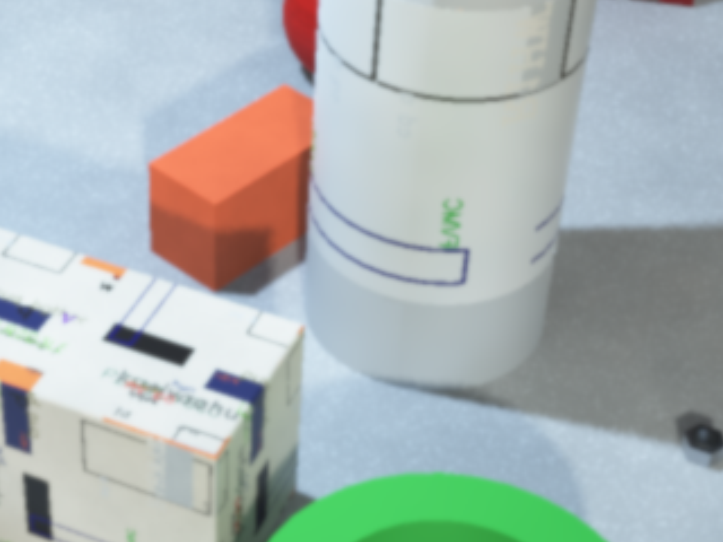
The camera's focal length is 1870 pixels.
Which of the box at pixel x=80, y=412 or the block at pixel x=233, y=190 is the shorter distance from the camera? That's the box.
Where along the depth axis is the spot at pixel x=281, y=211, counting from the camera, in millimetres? Looks like 701 mm.
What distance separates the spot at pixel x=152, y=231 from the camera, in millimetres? Roughly 700 mm from the viewpoint.
